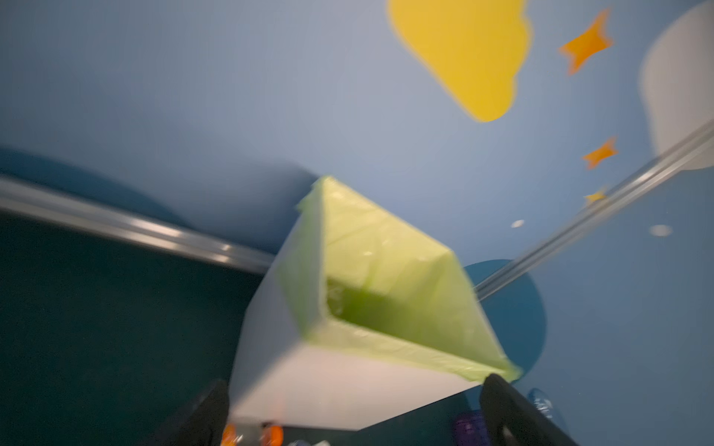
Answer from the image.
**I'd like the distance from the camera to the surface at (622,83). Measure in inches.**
approx. 16.4 inches

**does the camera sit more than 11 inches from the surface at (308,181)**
yep

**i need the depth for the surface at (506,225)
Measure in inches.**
approx. 24.8 inches

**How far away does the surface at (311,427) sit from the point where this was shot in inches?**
approx. 17.4 inches

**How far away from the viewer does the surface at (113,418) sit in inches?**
approx. 12.3 inches

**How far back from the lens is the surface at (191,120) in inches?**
approx. 12.5 inches

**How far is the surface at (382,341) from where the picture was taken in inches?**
approx. 9.3 inches

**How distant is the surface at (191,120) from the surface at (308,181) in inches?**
approx. 7.0 inches

